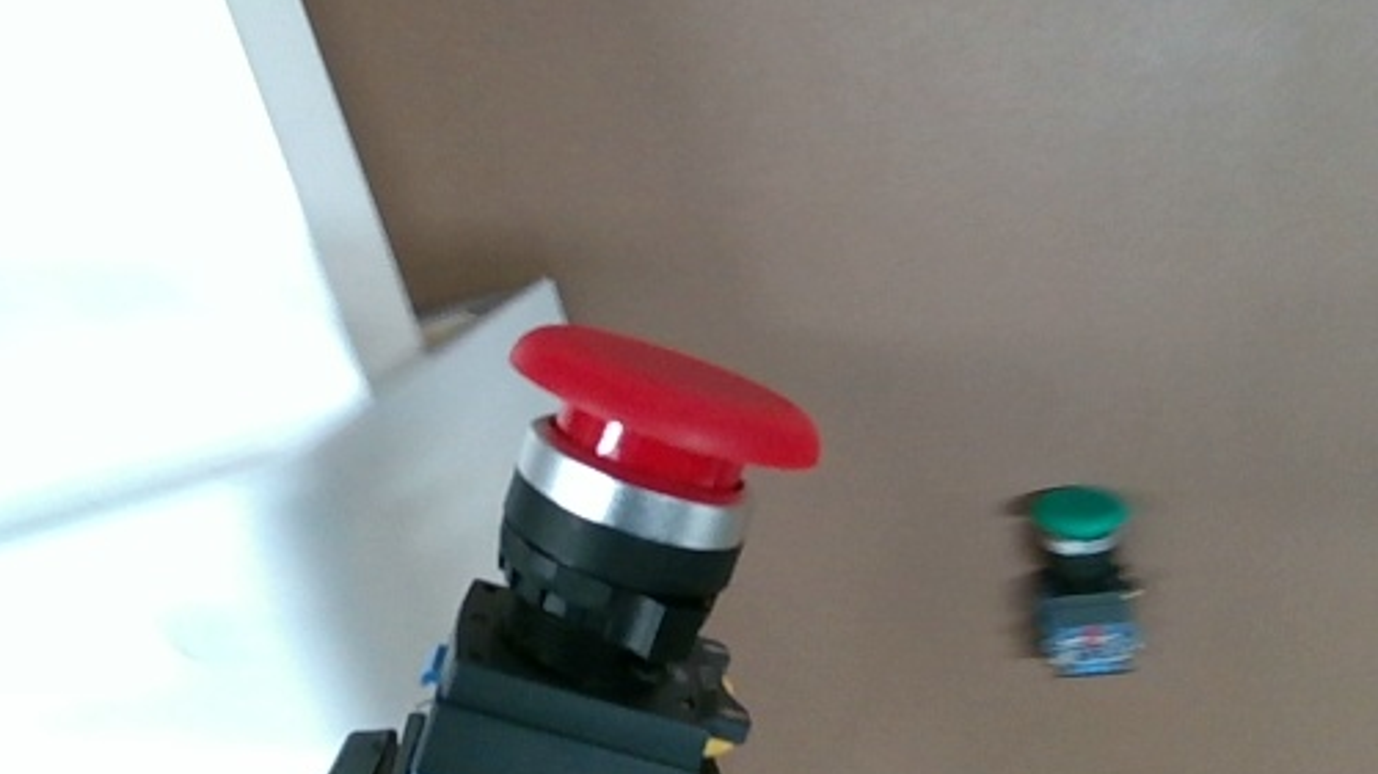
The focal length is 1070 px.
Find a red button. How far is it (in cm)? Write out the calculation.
Pixel: (660, 400)
Edges: (511, 359), (783, 468)
Apparent size = √((783 − 511)² + (468 − 359)²) = 293 px
Real size ≈ 3.6 cm
Depth = focal length × real size ÷ apparent size = 1070 × 3.6 ÷ 293 = 13.1 cm
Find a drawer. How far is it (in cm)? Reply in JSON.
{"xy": [122, 670], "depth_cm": 28.3}
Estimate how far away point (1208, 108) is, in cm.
43.1
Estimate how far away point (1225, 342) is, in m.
0.45
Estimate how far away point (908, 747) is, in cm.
52.1
